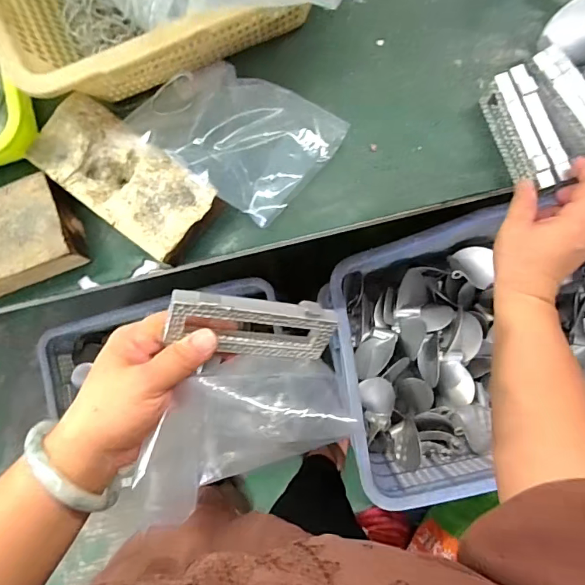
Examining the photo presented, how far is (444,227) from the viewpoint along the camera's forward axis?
2.186ft

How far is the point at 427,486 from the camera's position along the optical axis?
24.13 inches

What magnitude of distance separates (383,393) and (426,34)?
483mm

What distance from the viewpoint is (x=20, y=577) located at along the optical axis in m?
0.245

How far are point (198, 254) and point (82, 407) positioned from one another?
0.222 metres

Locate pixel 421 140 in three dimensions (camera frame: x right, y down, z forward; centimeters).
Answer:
(13.0, -15.2, 44.4)

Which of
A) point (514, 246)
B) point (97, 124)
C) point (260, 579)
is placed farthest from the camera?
point (97, 124)

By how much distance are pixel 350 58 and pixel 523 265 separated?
0.902 ft

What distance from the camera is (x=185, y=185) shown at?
0.424 metres

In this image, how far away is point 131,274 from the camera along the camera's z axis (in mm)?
460

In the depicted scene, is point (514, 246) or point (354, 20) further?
point (354, 20)

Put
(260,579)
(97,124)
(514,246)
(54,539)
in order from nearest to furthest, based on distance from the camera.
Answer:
(260,579)
(54,539)
(514,246)
(97,124)

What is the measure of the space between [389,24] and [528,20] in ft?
0.446

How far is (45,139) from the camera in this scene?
1.434 ft

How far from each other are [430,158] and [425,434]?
0.443m

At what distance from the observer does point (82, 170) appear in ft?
1.429

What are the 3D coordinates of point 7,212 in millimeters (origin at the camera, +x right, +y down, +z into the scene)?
(-277, -78, 432)

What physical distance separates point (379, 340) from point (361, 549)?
0.487 metres

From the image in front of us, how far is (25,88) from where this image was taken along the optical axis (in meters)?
0.367

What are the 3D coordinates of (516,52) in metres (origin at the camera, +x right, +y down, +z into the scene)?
(0.223, -0.239, 0.441)

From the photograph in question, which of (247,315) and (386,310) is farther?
(386,310)

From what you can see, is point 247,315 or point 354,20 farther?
point 354,20

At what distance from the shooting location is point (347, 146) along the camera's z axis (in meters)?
0.445
